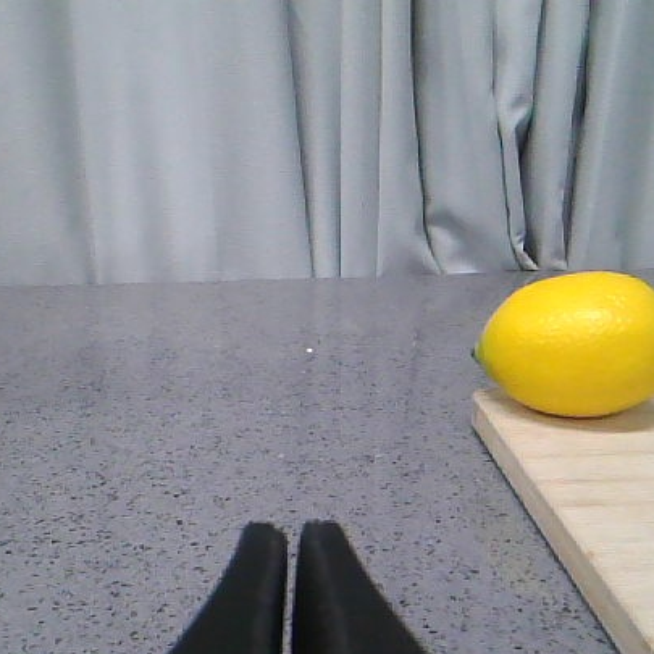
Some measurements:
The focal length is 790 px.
- Is the lemon inside 100 millimetres of the manipulator's finger tips? Return a boolean.
- False
